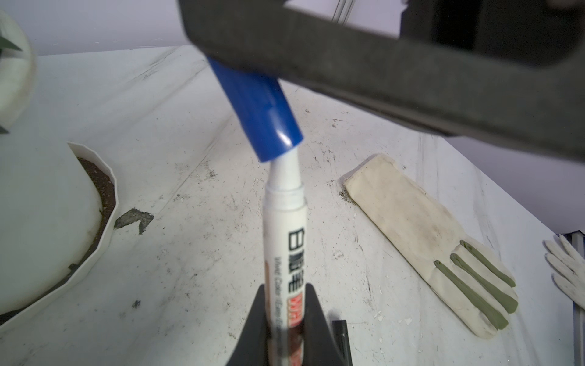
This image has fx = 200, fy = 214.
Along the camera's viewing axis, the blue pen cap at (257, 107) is 4.6 cm out.
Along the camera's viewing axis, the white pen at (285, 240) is 5.3 cm out.
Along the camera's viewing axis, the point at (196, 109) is 30.4 cm out.
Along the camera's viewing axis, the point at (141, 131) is 25.8 cm out.
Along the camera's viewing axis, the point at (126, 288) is 17.4 cm out.
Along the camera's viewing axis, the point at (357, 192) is 30.1 cm out.
